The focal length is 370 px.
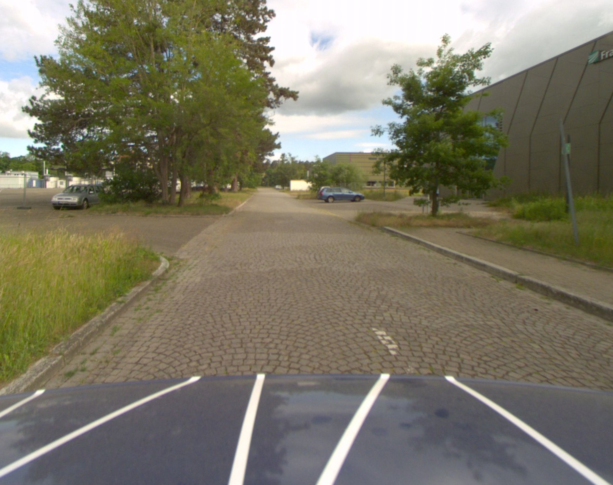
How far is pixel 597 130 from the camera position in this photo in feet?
75.2

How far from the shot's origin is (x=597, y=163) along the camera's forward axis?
23201 mm

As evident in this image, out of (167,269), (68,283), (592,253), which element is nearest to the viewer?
(68,283)

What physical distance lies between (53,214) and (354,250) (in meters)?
16.1

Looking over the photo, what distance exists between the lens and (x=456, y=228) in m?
13.6

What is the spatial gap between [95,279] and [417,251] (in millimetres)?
7861

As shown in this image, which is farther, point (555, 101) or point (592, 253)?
point (555, 101)

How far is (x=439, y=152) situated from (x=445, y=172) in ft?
9.75

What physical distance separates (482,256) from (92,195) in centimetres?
2022

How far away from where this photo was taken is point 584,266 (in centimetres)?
784

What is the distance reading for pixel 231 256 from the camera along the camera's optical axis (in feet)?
28.4

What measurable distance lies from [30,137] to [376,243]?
2480cm

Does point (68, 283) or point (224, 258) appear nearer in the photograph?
point (68, 283)

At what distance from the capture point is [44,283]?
3.93 m

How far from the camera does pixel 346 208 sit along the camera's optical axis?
90.8ft

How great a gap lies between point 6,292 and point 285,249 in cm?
657

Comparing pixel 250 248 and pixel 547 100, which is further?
pixel 547 100

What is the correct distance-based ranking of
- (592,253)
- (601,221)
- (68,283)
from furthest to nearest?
(601,221), (592,253), (68,283)

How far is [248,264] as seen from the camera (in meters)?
7.63

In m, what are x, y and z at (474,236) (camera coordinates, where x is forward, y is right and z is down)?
(11.68, 4.86, -0.26)

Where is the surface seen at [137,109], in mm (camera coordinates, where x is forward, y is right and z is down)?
(17807, -9042, -6972)

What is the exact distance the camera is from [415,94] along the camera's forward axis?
14864mm

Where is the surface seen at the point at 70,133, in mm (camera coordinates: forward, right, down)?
(21690, -15622, -7035)
